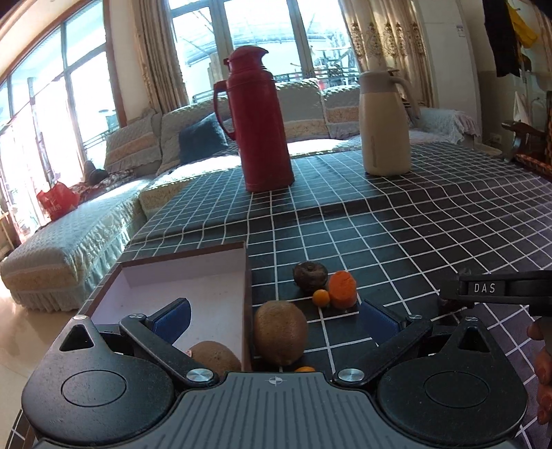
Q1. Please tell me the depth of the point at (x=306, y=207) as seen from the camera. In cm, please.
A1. around 50.0cm

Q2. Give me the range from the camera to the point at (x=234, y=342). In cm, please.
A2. around 25.0cm

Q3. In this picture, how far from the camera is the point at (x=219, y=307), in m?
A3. around 0.302m

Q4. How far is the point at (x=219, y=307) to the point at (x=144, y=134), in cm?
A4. around 229.8cm

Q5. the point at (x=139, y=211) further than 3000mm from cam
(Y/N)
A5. N

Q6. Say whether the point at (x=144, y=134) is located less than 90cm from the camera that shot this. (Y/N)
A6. N

